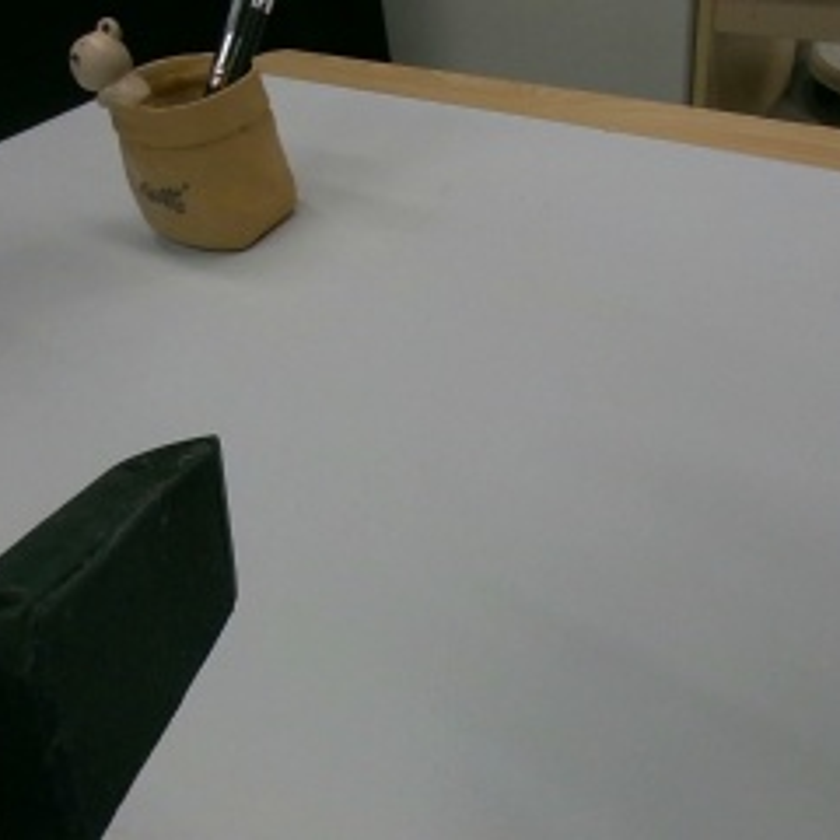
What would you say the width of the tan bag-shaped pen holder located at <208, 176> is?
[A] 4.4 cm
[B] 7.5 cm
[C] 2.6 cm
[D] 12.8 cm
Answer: [B]
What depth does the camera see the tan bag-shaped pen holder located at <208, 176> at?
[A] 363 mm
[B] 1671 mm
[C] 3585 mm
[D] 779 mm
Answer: [A]
